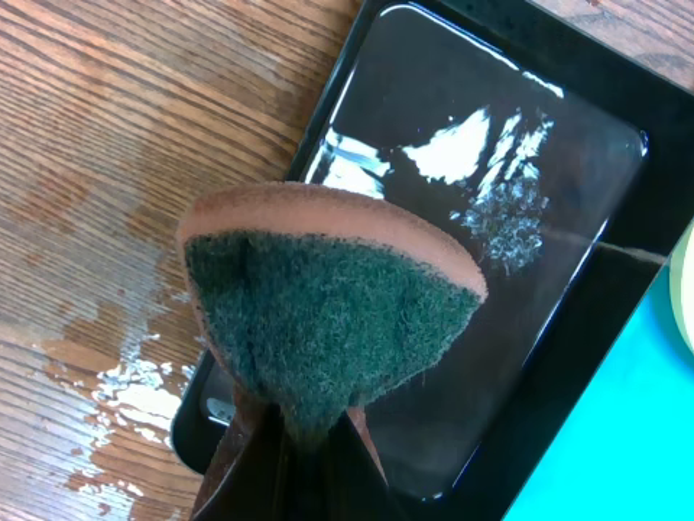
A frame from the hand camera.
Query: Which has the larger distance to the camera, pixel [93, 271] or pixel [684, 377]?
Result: When pixel [93, 271] and pixel [684, 377] are compared by camera distance, the farther is pixel [684, 377].
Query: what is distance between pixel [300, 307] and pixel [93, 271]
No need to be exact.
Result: Straight-line distance, pixel [300, 307] to pixel [93, 271]: 217 mm.
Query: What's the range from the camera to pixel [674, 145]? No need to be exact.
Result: The camera is separated from pixel [674, 145] by 258 mm.
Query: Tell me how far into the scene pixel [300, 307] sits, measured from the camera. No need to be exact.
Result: The camera sees pixel [300, 307] at a depth of 76 mm.
